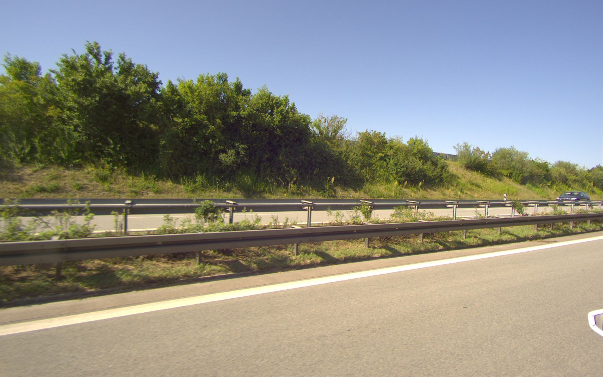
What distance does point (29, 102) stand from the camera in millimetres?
19891

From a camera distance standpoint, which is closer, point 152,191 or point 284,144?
point 152,191

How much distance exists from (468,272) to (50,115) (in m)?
23.0

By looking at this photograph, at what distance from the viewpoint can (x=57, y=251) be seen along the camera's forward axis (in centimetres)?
423

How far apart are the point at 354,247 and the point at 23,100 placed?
73.3ft

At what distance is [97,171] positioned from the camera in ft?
63.8

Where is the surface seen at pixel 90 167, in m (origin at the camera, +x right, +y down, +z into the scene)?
(-13.08, -1.38, 18.93)

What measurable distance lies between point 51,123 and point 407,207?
24599 mm

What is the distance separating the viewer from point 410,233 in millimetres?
8996

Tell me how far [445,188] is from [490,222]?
97.2ft

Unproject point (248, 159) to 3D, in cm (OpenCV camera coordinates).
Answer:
(-436, -240, 2456)

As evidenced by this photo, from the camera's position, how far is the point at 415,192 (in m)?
33.0

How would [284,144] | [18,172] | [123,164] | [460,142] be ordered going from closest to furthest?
[18,172] → [123,164] → [284,144] → [460,142]

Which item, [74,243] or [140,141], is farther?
[140,141]

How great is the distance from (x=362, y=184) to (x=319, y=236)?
24462 mm

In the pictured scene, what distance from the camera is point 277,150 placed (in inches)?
1029

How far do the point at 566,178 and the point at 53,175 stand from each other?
273 feet

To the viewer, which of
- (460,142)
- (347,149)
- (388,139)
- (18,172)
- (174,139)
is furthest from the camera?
(460,142)

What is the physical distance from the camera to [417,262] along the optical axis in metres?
6.80

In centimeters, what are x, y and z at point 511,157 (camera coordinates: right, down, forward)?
(3546, -547, 5290)

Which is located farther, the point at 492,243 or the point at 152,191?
the point at 152,191

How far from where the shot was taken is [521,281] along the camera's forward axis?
5.44 m

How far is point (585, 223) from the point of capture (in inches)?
563
